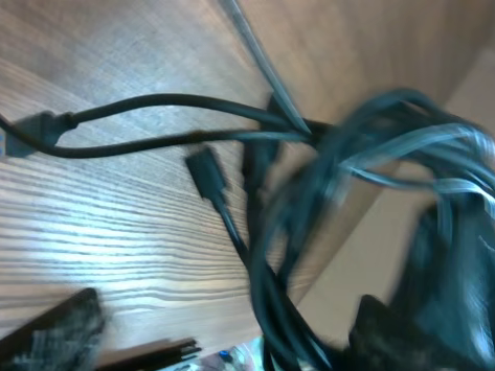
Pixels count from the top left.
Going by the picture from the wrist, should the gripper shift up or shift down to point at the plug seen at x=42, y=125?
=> To point right at the plug seen at x=42, y=125, the image-frame shift for the gripper is up.
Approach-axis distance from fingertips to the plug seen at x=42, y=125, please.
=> Counting only the direction the gripper points, the plug seen at x=42, y=125 is ahead of the jaw tips by 11.7 cm.
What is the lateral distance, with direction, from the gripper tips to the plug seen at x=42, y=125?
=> The horizontal offset in the image from the tool tip to the plug seen at x=42, y=125 is 10.8 cm left.
